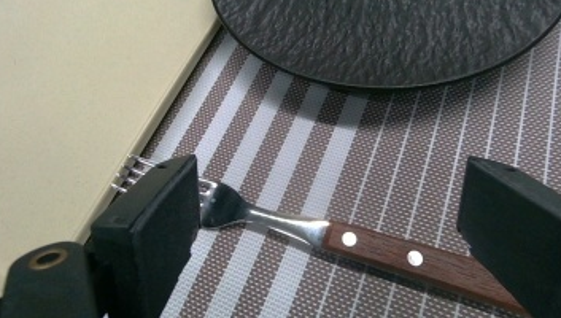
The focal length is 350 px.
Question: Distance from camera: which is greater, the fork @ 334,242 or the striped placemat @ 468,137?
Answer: the striped placemat

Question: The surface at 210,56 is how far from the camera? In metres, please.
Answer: 0.22 metres

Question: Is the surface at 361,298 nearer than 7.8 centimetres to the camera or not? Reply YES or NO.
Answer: NO

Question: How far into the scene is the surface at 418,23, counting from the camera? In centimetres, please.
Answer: 19 centimetres

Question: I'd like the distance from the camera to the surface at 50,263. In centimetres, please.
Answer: 6 centimetres

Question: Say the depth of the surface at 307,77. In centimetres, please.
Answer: 17 centimetres

